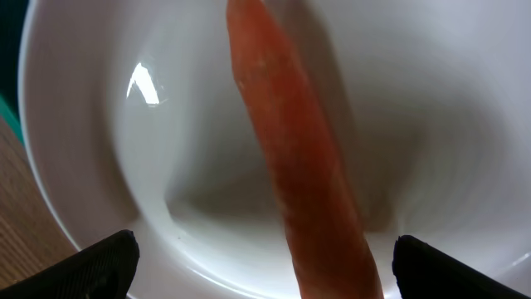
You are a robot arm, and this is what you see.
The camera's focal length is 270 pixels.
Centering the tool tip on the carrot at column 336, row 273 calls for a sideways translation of 2 cm to the right.
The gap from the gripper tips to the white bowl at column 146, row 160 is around 5 cm.
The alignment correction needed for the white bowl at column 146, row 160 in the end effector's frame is 4 cm to the left and 3 cm up.
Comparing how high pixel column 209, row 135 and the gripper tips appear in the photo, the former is higher.
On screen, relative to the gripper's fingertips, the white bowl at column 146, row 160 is higher.
